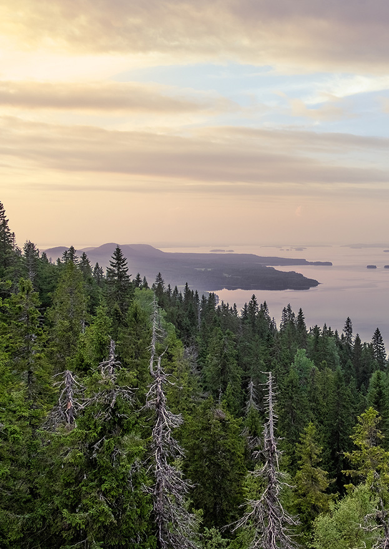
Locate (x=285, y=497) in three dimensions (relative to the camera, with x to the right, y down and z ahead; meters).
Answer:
(5.99, 14.66, 26.23)

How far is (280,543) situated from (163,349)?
86.9 ft

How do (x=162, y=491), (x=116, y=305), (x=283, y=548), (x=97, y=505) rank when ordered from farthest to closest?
(x=116, y=305)
(x=283, y=548)
(x=162, y=491)
(x=97, y=505)

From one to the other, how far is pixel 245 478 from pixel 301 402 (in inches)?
768

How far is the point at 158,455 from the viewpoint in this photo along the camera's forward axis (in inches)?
616

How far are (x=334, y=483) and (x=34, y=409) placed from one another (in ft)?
123

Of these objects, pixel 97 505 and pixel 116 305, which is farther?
pixel 116 305

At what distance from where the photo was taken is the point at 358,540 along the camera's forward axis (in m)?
19.8

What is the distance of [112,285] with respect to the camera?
46.2m

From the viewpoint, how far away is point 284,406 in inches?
1812

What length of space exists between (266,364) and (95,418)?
58.4m

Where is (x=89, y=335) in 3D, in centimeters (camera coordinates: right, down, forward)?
(-712, 413, 2712)

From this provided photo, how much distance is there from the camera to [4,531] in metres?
14.4

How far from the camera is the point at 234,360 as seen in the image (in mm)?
61406

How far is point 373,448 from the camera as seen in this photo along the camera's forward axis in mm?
28828

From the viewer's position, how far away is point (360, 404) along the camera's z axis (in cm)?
5222

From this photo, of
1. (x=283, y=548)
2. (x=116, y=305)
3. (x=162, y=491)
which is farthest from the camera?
(x=116, y=305)

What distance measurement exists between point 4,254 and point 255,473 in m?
61.5

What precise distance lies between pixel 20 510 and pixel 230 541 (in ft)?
45.9

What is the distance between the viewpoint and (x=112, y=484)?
13219 mm

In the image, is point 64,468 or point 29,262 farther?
point 29,262

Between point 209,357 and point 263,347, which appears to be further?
point 263,347

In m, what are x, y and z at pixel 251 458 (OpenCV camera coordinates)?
(4.65, 15.10, 32.69)
